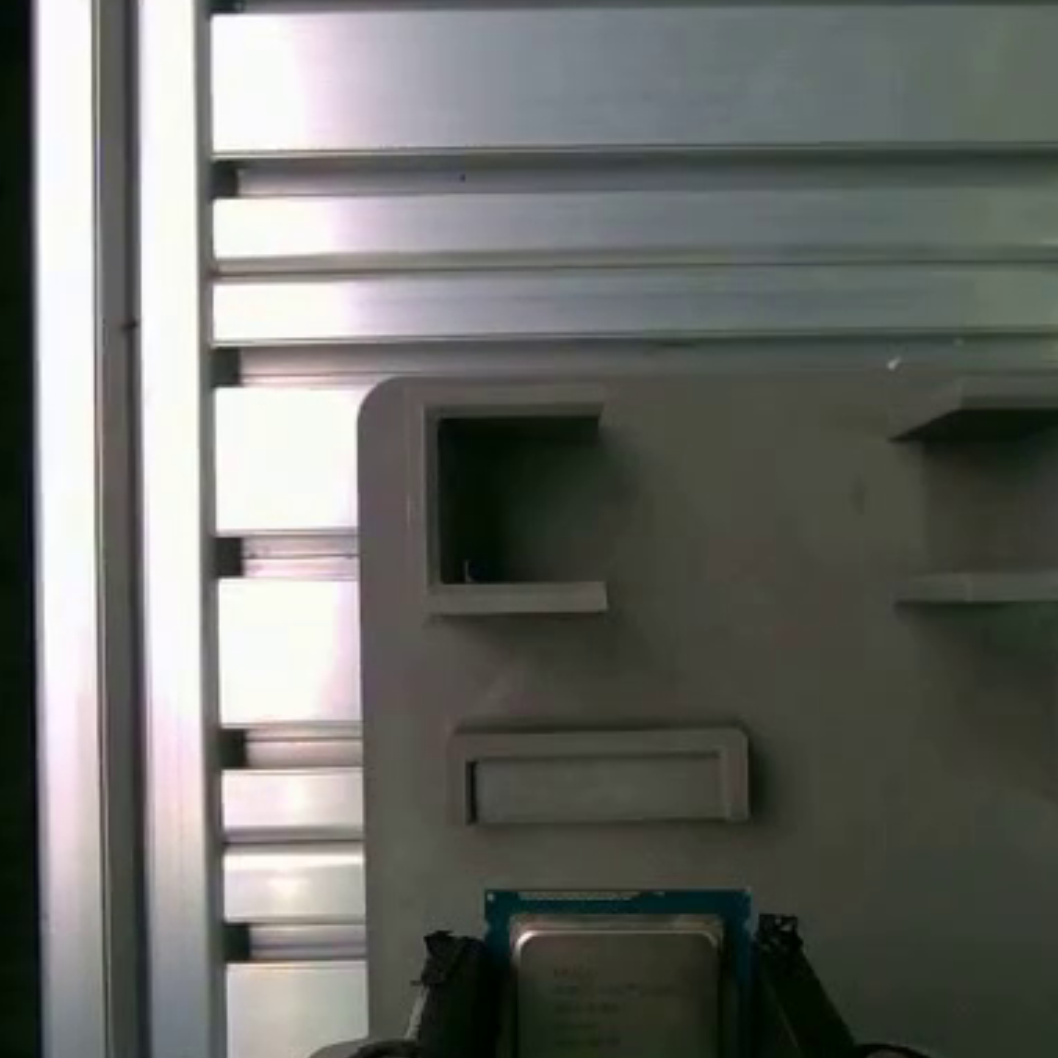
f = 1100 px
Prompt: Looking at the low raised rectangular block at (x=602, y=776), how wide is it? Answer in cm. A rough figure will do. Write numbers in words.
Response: two centimetres

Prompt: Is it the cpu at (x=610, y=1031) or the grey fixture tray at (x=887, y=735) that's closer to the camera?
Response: the cpu

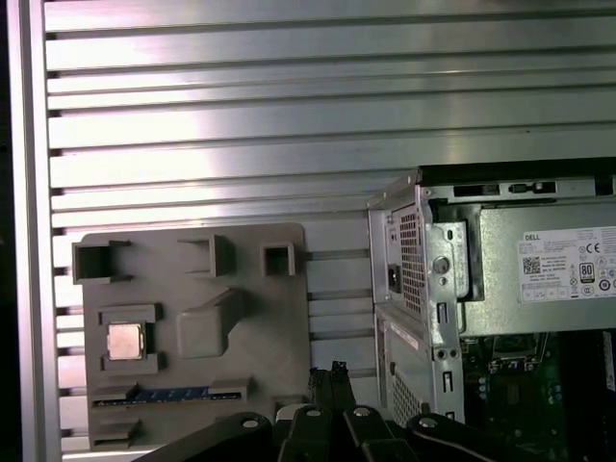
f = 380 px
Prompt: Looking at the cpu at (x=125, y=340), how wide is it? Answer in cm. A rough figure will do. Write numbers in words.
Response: three centimetres

